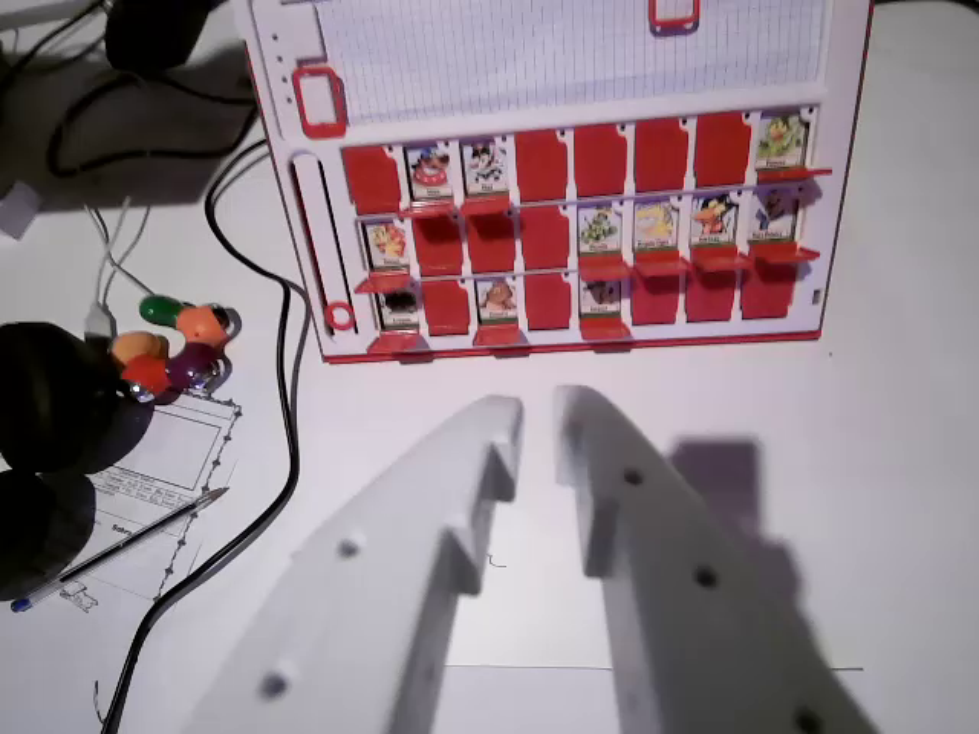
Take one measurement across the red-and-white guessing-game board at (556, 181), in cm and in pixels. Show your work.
Physical size ≈ 30.7 cm
Edges: (280, 181), (843, 181)
Size in pixels = 843 - 280 = 563 px
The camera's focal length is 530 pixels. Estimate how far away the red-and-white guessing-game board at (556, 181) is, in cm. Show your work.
Distance = focal length × physical size / size in pixels = 530 × 30.7 / 563 = 28.9 cm
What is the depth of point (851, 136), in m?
0.273
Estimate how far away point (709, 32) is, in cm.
26.0
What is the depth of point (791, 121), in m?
0.274
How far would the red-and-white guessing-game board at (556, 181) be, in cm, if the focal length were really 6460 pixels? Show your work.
Distance = focal length × physical size / size in pixels = 6460 × 30.7 / 563 = 352.3 cm
